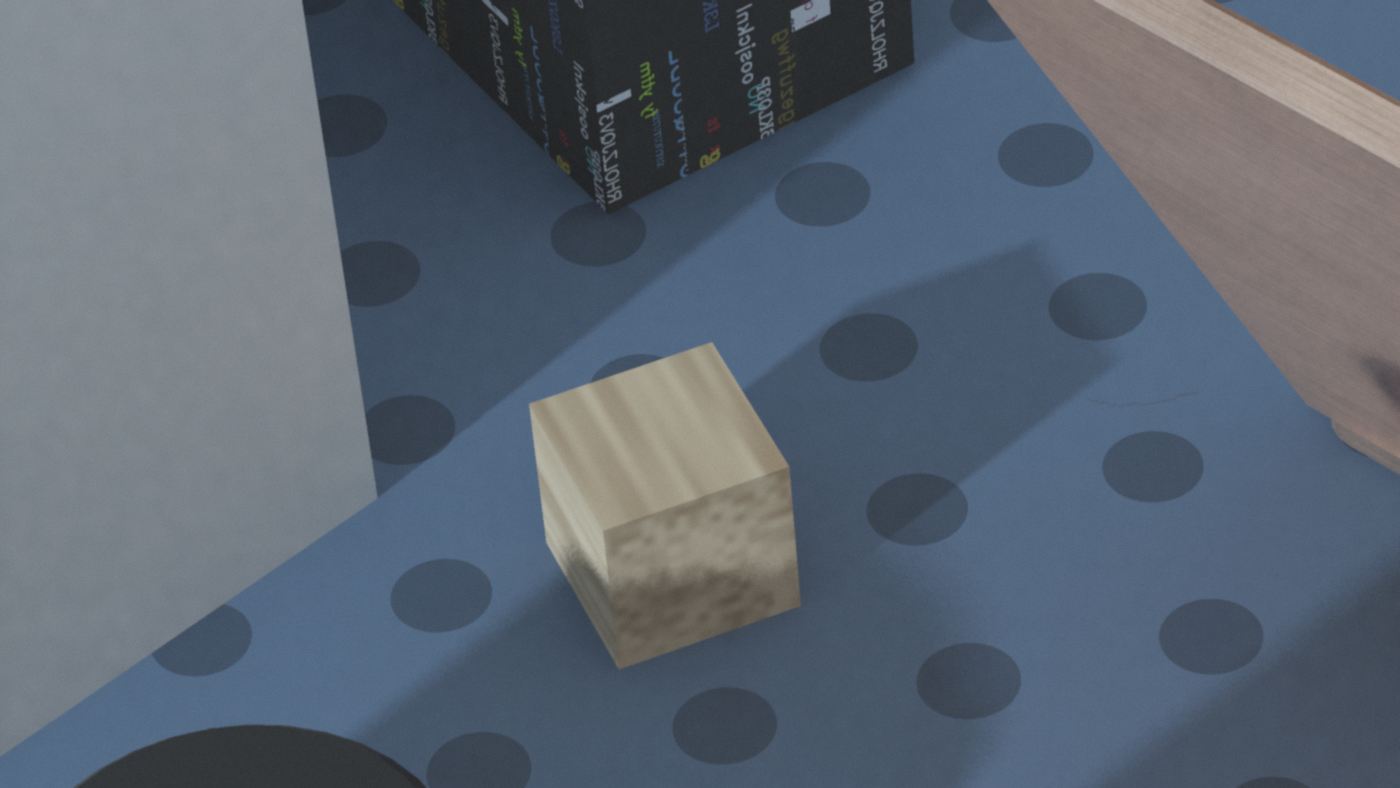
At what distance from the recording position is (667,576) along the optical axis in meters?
0.964

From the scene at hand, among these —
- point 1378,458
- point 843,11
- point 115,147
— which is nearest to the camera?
point 115,147

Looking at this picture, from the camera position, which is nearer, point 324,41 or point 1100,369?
point 1100,369

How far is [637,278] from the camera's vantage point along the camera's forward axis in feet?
3.414

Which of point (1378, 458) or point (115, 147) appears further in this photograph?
point (1378, 458)

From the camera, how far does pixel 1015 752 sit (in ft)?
3.131

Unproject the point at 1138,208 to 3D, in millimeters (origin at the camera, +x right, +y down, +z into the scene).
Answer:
(77, -33, 1044)

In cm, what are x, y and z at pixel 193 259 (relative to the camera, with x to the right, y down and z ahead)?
(-8.0, -2.1, 94.2)

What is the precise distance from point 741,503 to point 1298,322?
9.5 centimetres

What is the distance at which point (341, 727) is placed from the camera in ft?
3.178

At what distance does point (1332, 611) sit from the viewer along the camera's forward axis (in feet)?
3.188

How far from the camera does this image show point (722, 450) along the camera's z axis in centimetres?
96.2

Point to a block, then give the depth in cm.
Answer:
[666,504], 95.4 cm

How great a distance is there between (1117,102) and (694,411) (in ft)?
0.405

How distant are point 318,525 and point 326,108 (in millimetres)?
109

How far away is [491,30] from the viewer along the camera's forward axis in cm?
106.1

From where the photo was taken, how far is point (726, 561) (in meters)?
0.967

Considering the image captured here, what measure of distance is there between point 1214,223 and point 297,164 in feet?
0.487
